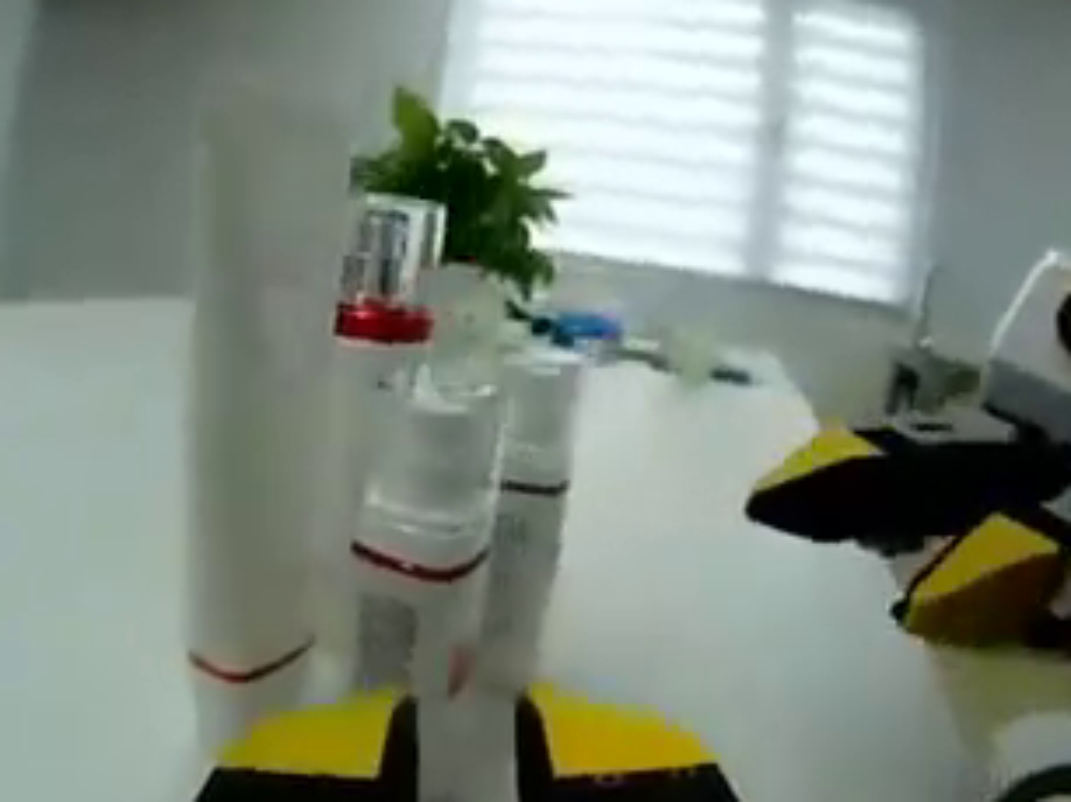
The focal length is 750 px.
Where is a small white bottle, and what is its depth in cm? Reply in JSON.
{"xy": [540, 379], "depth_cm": 22.9}
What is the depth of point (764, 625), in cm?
32.7
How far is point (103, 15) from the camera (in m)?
3.17
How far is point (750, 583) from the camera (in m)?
0.38
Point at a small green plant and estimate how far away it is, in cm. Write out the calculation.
Position in the image: (484, 187)
Edge pixels: (379, 150), (540, 227)
Size in the image = √((540 - 379)² + (227 - 150)²) = 178 px
Actual size ≈ 27.8 cm
Depth = focal length × actual size / size in the image = 750 × 27.8 / 178 = 117.1 cm
